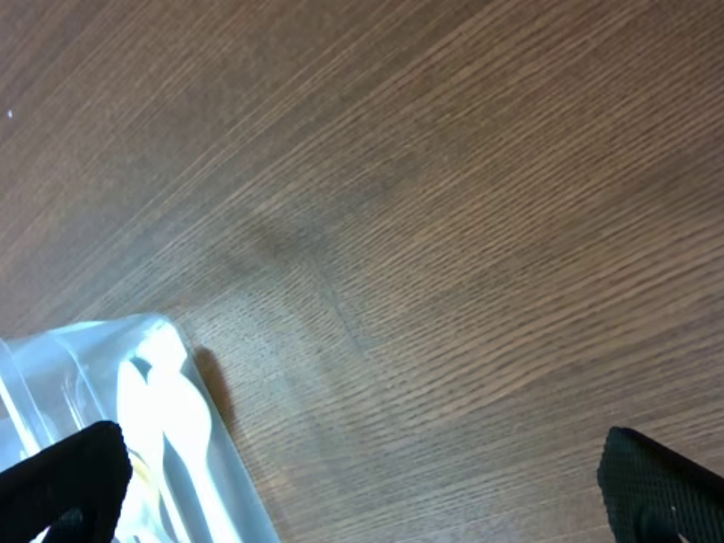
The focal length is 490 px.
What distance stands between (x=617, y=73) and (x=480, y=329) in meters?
0.111

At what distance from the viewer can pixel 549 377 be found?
0.200 meters

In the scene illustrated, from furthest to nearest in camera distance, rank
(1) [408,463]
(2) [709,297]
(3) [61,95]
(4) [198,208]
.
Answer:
1. (3) [61,95]
2. (4) [198,208]
3. (1) [408,463]
4. (2) [709,297]

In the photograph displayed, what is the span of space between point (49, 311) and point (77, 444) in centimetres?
27.9

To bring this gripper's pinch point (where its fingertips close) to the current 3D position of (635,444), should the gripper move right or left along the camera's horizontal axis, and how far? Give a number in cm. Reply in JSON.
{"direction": "right", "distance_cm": 4.7}

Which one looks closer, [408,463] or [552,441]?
[552,441]

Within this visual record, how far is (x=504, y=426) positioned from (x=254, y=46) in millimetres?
208

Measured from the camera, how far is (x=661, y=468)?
0.250 ft

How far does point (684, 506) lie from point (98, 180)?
0.990ft

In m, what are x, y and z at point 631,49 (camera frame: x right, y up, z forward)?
(0.097, 0.080, 0.174)

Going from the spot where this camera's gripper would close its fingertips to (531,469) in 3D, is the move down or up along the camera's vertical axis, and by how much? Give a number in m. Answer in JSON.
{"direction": "down", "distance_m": 0.050}

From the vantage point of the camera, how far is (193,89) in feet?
0.811

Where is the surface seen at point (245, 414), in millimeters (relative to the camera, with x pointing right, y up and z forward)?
(-63, -77, 263)

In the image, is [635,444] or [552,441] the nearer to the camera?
[635,444]

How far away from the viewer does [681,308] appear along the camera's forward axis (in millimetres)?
179

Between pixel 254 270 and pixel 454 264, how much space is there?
4.02 inches

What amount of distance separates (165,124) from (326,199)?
102 millimetres

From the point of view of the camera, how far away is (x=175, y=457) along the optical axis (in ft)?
0.884

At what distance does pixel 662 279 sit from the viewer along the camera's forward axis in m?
0.180

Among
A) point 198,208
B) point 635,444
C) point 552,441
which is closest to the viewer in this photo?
point 635,444

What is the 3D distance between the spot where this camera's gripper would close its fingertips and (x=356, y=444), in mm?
153

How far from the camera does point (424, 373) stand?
22.1 centimetres

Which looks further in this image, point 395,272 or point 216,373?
point 216,373

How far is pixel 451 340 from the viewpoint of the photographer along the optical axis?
0.214 m

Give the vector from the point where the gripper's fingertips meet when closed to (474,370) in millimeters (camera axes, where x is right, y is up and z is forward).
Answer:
(49, -8, 117)

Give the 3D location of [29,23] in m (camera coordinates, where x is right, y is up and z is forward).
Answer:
(-0.196, 0.146, 0.285)

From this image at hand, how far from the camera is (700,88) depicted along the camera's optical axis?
16.7 cm
